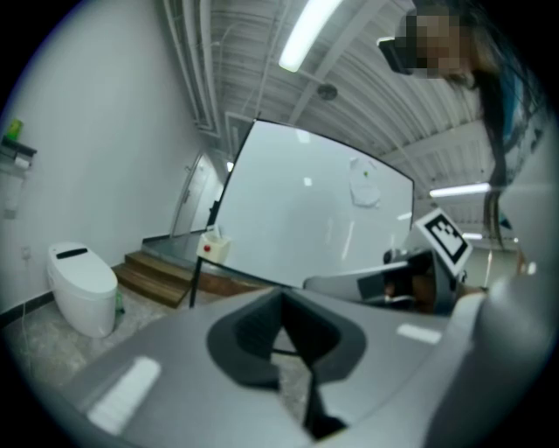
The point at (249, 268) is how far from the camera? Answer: 62.9 centimeters
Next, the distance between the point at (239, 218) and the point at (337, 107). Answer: 195.9 centimeters
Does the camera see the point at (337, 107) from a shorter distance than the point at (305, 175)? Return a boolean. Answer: False
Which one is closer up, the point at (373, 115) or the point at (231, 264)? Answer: The point at (231, 264)
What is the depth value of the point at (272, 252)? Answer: 63.7 centimeters
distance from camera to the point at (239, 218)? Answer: 64.7 centimeters
